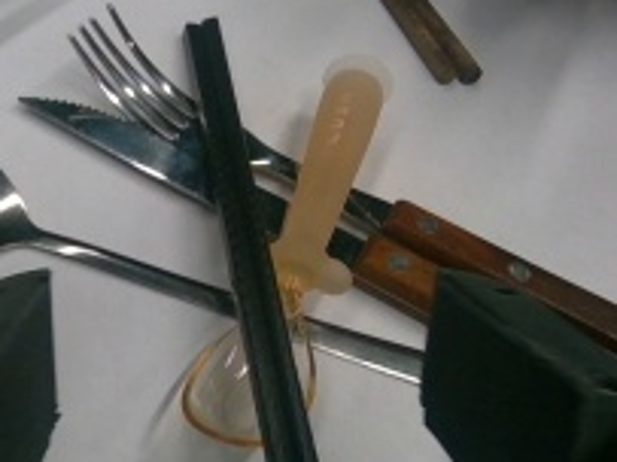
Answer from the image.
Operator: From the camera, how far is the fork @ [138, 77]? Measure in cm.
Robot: 20.2
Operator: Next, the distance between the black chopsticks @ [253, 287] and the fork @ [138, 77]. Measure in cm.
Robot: 8.9
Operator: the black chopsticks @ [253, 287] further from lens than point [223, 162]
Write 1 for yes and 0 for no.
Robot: 0
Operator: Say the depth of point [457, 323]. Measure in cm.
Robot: 9.3
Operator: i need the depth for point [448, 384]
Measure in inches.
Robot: 3.7
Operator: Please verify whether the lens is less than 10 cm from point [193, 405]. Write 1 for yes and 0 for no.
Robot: 0
